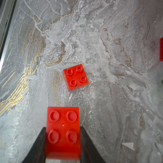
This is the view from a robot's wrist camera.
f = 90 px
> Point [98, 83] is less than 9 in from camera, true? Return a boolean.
True
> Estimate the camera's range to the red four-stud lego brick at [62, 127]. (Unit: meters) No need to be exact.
Around 0.08 m
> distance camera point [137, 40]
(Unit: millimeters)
Around 205 mm
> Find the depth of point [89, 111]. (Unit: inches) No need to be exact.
Around 6 in
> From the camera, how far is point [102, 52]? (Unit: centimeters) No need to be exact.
Around 18 cm
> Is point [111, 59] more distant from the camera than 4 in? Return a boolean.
True
